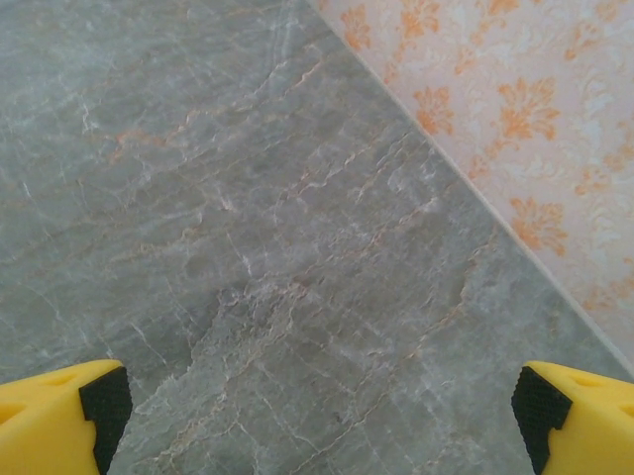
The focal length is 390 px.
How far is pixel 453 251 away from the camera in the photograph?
0.25 meters

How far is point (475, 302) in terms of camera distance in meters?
0.23

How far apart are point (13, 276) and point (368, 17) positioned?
38.5 centimetres

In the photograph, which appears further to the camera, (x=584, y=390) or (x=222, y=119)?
(x=222, y=119)

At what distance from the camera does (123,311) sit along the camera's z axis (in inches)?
7.29

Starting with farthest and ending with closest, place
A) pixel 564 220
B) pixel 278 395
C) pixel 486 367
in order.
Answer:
pixel 564 220 → pixel 486 367 → pixel 278 395

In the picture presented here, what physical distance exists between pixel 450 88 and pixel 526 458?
0.948ft

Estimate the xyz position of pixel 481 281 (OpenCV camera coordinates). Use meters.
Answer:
(0.100, 0.029, 0.240)

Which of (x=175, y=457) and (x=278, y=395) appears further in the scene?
(x=278, y=395)

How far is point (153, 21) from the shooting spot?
12.24 inches

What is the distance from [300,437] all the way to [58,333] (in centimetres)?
11.9

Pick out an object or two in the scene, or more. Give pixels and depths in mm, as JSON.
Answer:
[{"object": "patterned wall", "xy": [515, 119], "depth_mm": 304}]

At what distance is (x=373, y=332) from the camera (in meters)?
0.21

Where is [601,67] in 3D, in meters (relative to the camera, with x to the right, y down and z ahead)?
(0.179, -0.106, 0.244)

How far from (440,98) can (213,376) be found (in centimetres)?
30.9

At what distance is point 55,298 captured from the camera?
182 millimetres

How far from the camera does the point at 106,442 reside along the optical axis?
8.5cm

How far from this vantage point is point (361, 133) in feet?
0.95
